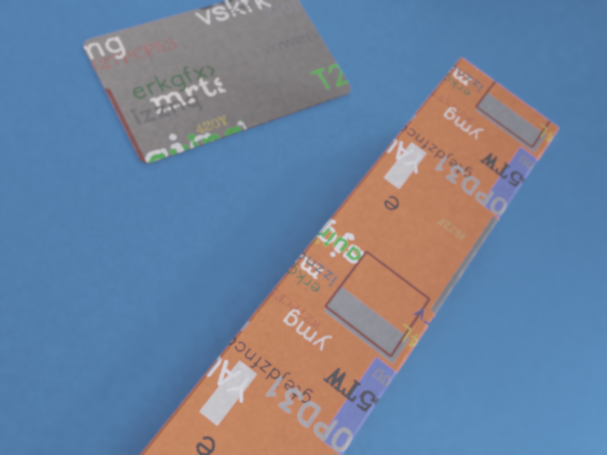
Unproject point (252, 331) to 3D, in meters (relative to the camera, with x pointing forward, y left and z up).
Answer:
(0.202, 0.013, -0.027)

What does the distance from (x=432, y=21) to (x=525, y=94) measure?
0.048 metres

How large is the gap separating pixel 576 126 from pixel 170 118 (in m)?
0.162

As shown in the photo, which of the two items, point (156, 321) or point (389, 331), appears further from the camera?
point (156, 321)

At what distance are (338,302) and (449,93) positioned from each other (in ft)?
0.273

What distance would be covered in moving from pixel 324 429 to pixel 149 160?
0.116 metres

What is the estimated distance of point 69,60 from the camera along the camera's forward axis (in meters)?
0.273

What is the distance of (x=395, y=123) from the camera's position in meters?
0.293

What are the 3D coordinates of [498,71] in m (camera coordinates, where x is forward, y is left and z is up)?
(0.315, -0.080, 0.064)

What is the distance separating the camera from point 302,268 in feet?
0.697

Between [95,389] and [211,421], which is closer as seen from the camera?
[211,421]

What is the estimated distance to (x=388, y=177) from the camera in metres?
0.230

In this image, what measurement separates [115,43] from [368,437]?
0.537 ft

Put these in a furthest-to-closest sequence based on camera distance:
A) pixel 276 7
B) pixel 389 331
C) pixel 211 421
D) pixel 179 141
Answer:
pixel 276 7, pixel 179 141, pixel 389 331, pixel 211 421

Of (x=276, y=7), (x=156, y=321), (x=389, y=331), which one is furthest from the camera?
(x=276, y=7)

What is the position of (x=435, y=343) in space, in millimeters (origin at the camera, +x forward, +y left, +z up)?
(260, -45, -39)

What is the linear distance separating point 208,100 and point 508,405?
0.148 metres

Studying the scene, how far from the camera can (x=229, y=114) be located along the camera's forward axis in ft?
0.911

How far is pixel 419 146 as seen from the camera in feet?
0.779

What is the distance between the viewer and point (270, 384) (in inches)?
7.77

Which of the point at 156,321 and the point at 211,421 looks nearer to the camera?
the point at 211,421

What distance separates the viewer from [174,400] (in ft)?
0.766
